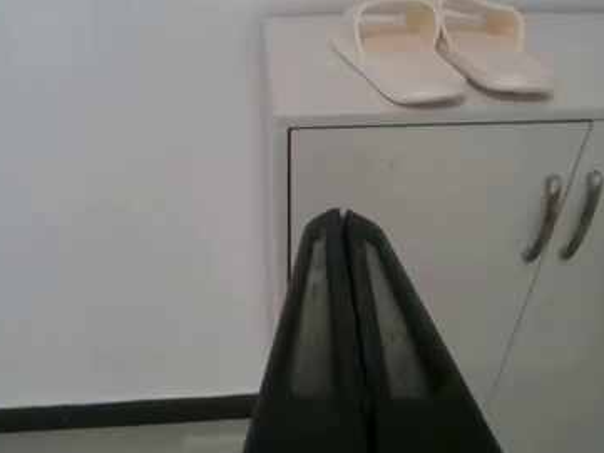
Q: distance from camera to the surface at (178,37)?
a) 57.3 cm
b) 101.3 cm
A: a
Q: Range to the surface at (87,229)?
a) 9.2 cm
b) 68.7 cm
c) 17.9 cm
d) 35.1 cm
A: b
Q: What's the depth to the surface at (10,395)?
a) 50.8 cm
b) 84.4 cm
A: b
